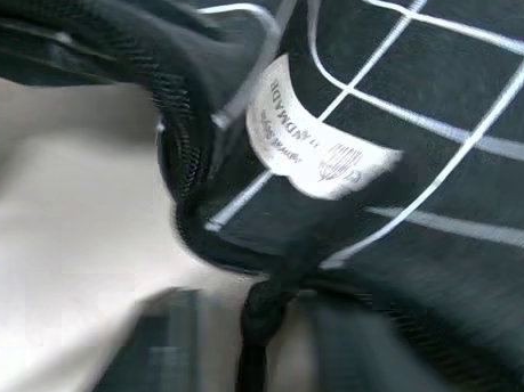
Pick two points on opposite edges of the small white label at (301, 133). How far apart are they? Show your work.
Real size ≈ 3.5 cm
Opposite edges: (256, 94), (364, 187)
Apparent size = sqrt((364 - 256)^2 + (187 - 94)^2) = 143 px
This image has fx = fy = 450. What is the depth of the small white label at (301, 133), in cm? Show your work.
Distance = focal length * real size / apparent size = 450 * 3.5 / 143 = 11.0 cm
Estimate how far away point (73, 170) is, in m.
0.148
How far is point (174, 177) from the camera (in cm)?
10.1
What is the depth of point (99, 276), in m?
0.128
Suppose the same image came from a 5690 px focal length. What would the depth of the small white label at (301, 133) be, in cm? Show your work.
Distance = focal length * real size / apparent size = 5690 * 3.5 / 143 = 139.3 cm
